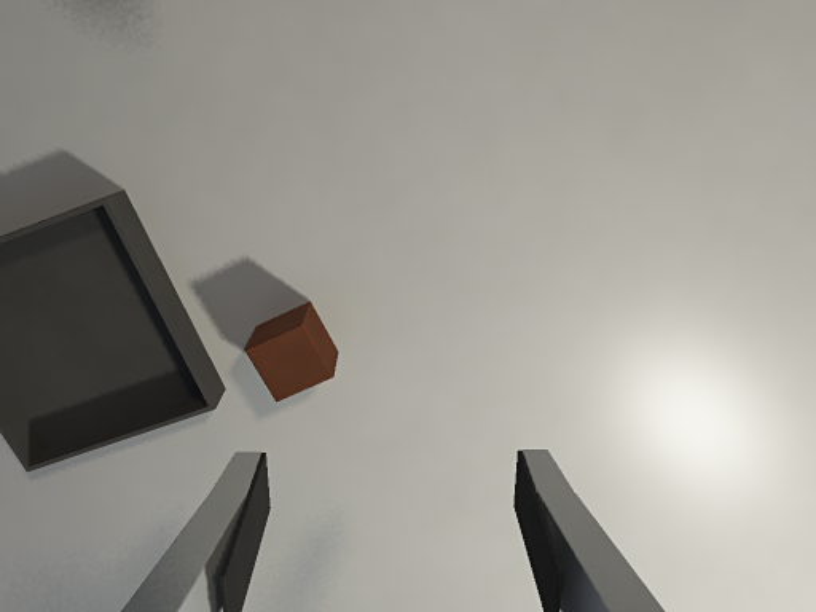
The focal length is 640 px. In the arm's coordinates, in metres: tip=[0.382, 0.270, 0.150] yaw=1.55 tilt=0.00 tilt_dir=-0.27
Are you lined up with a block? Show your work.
Block: at (292, 351)
Where the gripper would land: (392, 307)
Error right in the image ~ -0.042 m
Error up in the image ~ -0.009 m
Image right, in the arm's axes = (cos(yaw), sin(yaw)) = (cos(1.55), sin(1.55)) = (0.021, 1.000)
Image up, in the arm's axes = (-sin(yaw), cos(yaw)) = (-1.000, 0.021)
Move = error right * image right + error up * image up = -0.042 * (0.021, 1.000) + (-0.009) * (-1.000, 0.021) = (0.008, -0.042) m
Goal = tip + move = (0.382, 0.270) + (0.008, -0.042) = (0.390, 0.228) m
Distance to move = sqrt(0.008**2 + (-0.042)**2) = 0.043 m
Lined up (within 0.02 m)? 0.043 >= 0.02, so no
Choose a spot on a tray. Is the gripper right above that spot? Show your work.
Tray: at (93, 337)
Where the gripper would land: (392, 307)
Error right in the image ~ -0.137 m
Error up in the image ~ -0.013 m
Image right, in the arm's axes = (cos(yaw), sin(yaw)) = (cos(1.55), sin(1.55)) = (0.021, 1.000)
Image up, in the arm's axes = (-sin(yaw), cos(yaw)) = (-1.000, 0.021)
Move = error right * image right + error up * image up = -0.137 * (0.021, 1.000) + (-0.013) * (-1.000, 0.021) = (0.010, -0.137) m
Goal = tip + move = (0.382, 0.270) + (0.010, -0.137) = (0.392, 0.133) m
Distance to move = sqrt(0.010**2 + (-0.137)**2) = 0.137 m
Lined up (within 0.02 m)? 0.137 >= 0.02, so no
